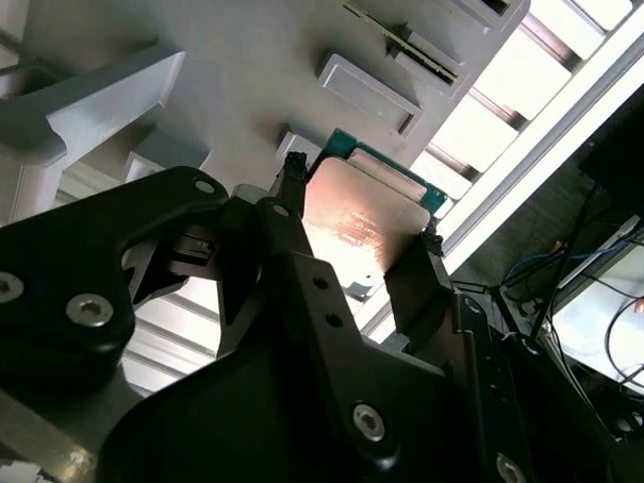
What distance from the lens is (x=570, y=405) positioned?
0.303 ft

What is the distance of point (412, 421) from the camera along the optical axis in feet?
0.238

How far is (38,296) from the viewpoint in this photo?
6.2cm

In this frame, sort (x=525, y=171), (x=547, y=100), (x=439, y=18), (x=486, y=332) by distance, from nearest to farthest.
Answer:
(x=486, y=332), (x=439, y=18), (x=547, y=100), (x=525, y=171)

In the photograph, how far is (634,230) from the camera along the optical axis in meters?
0.954

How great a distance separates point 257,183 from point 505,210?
0.163 meters

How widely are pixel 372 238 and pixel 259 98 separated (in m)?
0.131

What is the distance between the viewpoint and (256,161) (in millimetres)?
257

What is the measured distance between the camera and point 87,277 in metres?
0.069

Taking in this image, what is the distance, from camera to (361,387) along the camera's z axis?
0.220 ft

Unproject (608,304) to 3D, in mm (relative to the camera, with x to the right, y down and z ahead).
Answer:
(852, 189, 1239)

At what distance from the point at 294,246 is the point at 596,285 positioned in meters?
1.366

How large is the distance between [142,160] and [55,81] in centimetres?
7.0

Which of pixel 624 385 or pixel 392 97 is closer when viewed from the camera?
pixel 392 97

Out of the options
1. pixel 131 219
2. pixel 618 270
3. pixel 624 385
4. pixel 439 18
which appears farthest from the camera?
pixel 624 385

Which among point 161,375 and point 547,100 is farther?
point 161,375

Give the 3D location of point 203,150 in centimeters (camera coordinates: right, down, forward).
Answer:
(-7.1, -5.4, 25.3)

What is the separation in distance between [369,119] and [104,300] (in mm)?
199

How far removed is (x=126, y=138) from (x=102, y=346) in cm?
22.2

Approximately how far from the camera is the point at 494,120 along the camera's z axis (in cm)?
24.7

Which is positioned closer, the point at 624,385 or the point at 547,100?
the point at 547,100

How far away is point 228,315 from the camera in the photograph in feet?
0.342

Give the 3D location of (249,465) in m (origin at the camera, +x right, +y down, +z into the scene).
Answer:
(-0.010, 0.030, 0.057)
